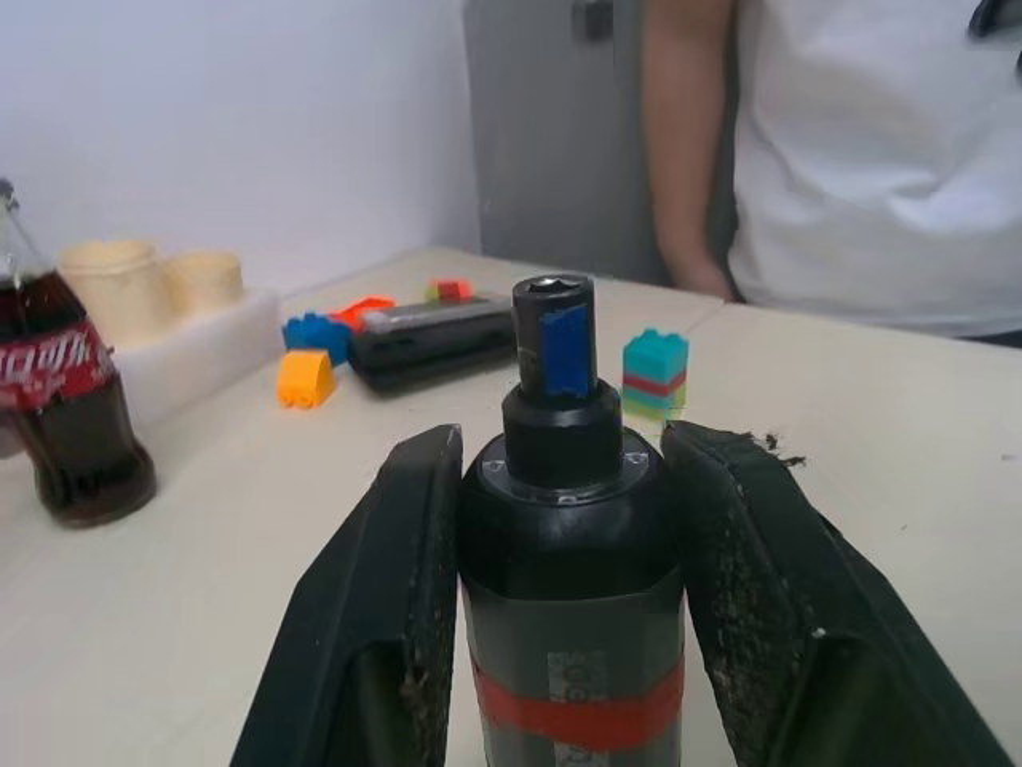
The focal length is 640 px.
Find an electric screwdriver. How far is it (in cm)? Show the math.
Pixel: (570, 526)
Edge pixels: (460, 520), (671, 520)
Apparent size = 671 - 460 = 211 px
Physical size ≈ 2.9 cm
Distance = focal length × physical size / apparent size = 640 × 2.9 / 211 = 8.8 cm
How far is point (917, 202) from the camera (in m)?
0.528
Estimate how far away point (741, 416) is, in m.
0.419
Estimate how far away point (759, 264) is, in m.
0.648
